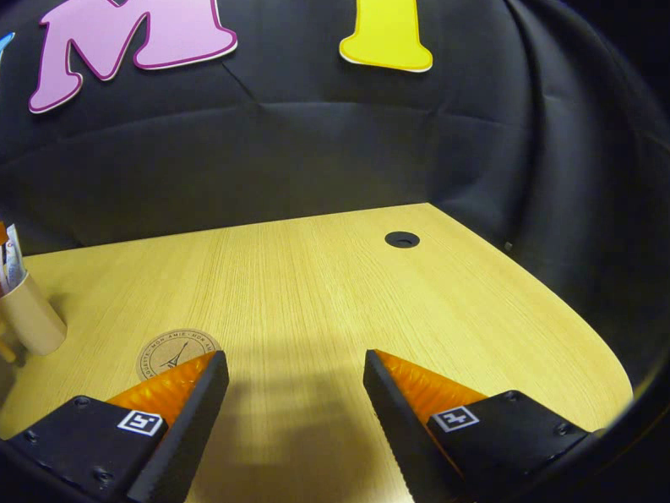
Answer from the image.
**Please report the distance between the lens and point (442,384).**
10.7 cm

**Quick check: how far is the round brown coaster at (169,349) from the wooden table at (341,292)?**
20.2 cm

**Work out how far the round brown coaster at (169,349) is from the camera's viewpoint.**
22.0 cm

